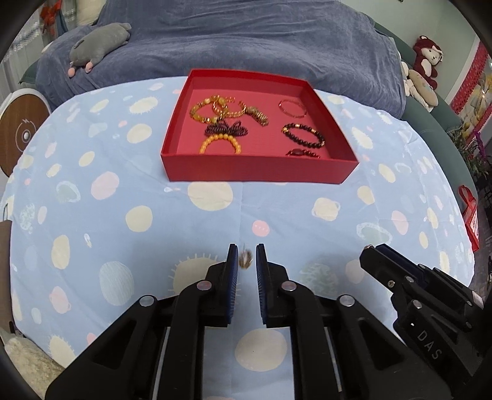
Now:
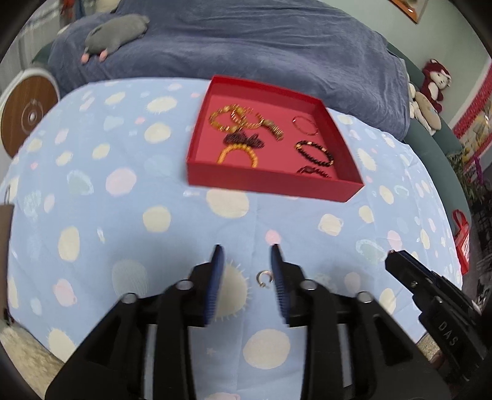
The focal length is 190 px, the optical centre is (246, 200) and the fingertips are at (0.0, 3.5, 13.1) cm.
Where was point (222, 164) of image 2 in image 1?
[201, 155]
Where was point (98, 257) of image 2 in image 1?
[86, 262]
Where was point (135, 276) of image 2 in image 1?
[120, 278]
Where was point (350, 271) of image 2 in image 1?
[351, 259]
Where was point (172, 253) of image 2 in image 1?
[155, 251]
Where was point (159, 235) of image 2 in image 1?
[142, 235]
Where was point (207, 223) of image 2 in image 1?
[189, 218]
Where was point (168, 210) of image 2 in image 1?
[150, 209]
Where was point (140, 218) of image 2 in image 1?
[123, 220]
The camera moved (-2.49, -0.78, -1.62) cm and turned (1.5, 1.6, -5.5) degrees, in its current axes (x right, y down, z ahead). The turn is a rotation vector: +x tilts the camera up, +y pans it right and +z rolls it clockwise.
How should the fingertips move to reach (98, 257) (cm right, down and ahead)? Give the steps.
Match in image 1: (86, 262)
Lens distortion: too large to triangulate
Estimated depth ≈ 15.9 cm
Right of the camera ≈ -16.7 cm
Down from the camera ≈ 6.5 cm
Offset = (right, down, depth) − fingertips = (-16.7, 6.5, 15.9) − (0.0, 3.5, 13.1) = (-16.7, 3.0, 2.8) cm
Between the fingers? no
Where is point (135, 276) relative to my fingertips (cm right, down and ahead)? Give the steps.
Match in image 1: (120, 278)
Lens distortion: too large to triangulate
Estimated depth ≈ 16.3 cm
Right of the camera ≈ -11.7 cm
Down from the camera ≈ 8.0 cm
Offset = (right, down, depth) − fingertips = (-11.7, 8.0, 16.3) − (0.0, 3.5, 13.1) = (-11.7, 4.5, 3.2) cm
Between the fingers? no
